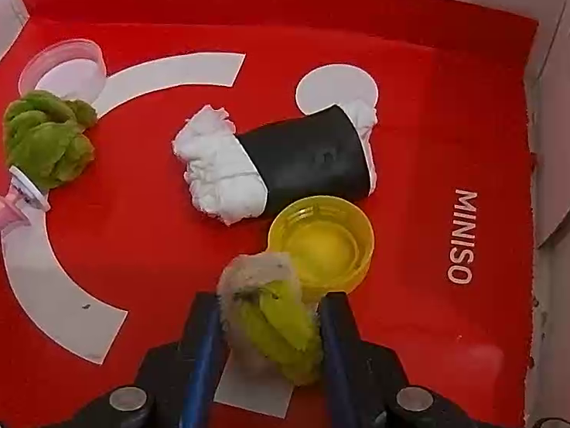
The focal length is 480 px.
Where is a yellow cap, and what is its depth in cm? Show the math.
Pixel: (323, 251)
Edge pixels: (291, 203), (359, 284)
Size in pixels = √((359 - 291)² + (284 - 203)²) = 106 px
Actual size ≈ 3.2 cm
Depth = focal length × actual size / size in pixels = 480 × 3.2 / 106 = 14.5 cm
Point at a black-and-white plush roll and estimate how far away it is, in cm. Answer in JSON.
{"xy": [278, 164], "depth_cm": 14.5}
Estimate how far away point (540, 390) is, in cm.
10.8
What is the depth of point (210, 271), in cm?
14.5
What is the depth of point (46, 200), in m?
0.159
